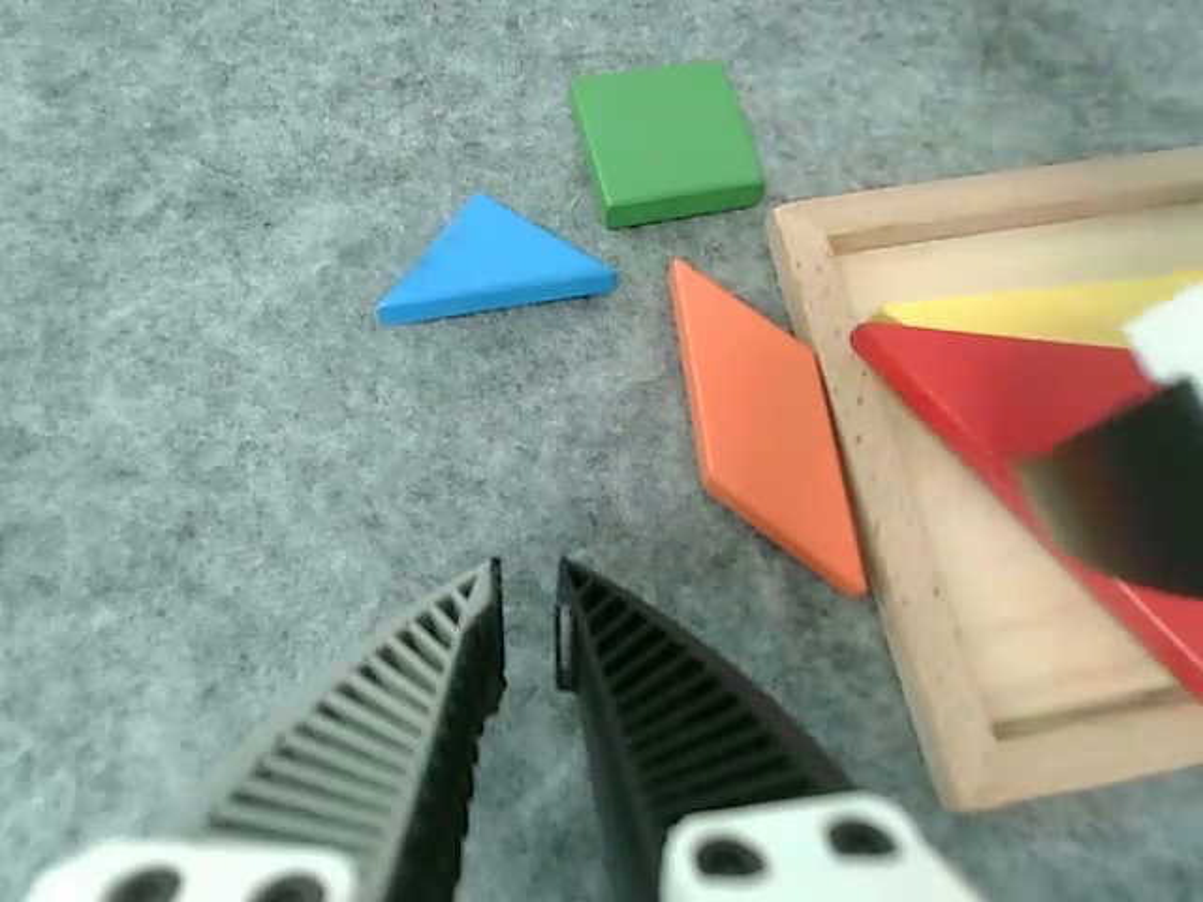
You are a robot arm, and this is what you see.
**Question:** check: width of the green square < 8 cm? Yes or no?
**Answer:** Yes

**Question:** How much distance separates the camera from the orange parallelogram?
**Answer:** 15.5 cm

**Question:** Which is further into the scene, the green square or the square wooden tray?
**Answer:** The green square

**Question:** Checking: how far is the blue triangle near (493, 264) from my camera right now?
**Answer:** 16.4 cm

